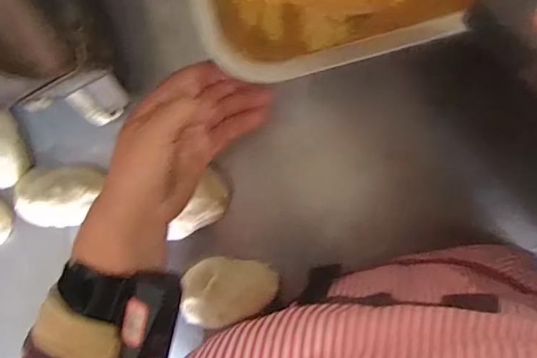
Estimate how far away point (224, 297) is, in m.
0.470
